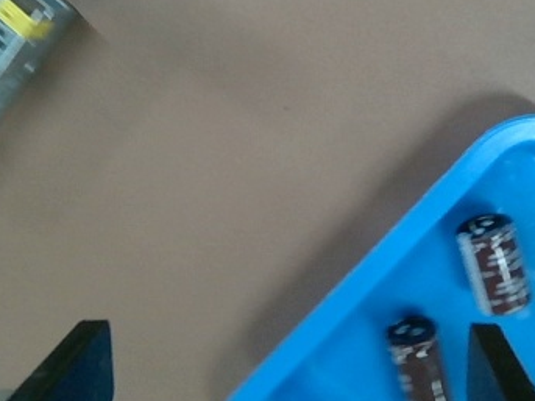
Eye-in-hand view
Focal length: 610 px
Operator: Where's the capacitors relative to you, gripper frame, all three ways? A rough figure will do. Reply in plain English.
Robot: 62 millimetres to the right, 84 millimetres down and 152 millimetres forward in the hand's frame.
